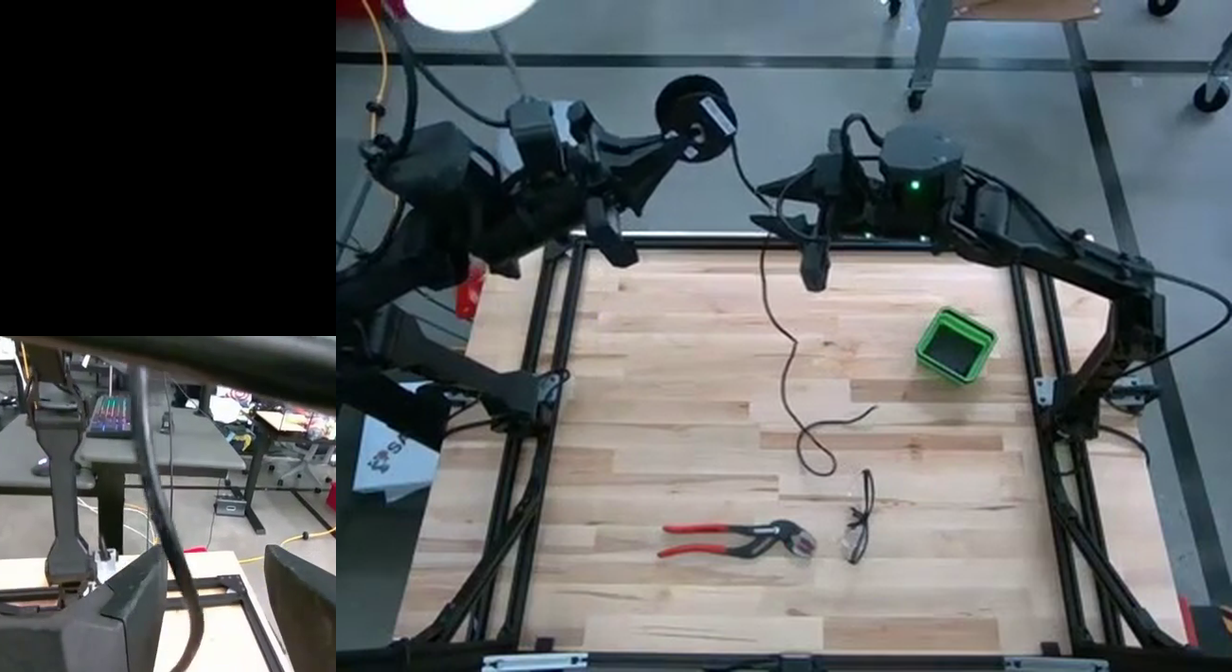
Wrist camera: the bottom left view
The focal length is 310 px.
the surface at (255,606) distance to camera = 669 mm
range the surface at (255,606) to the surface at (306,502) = 2528 mm
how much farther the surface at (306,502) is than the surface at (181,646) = 2308 mm
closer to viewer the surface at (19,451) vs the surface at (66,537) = the surface at (66,537)
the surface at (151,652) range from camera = 83 mm
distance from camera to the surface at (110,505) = 921 mm
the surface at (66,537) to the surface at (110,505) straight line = 379 mm
